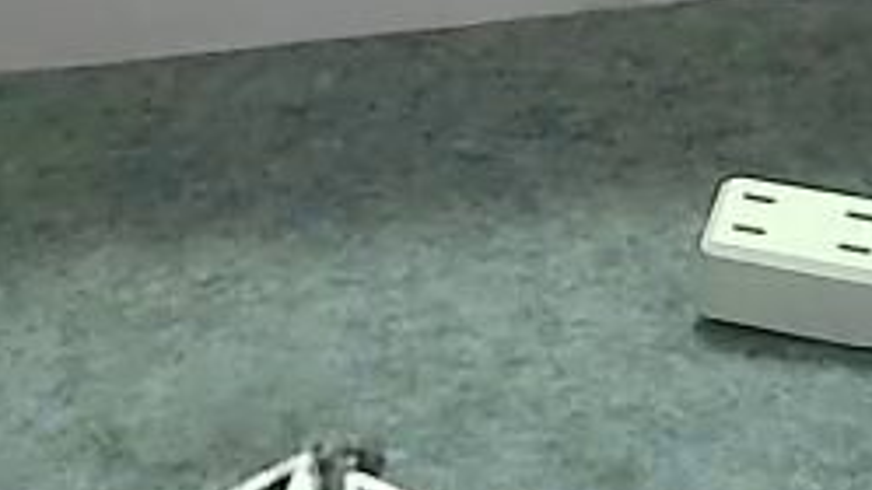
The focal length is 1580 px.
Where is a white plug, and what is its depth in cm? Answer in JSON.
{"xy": [800, 260], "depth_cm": 32.5}
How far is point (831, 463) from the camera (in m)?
0.30
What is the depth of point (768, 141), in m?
0.40
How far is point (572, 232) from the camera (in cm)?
37.8
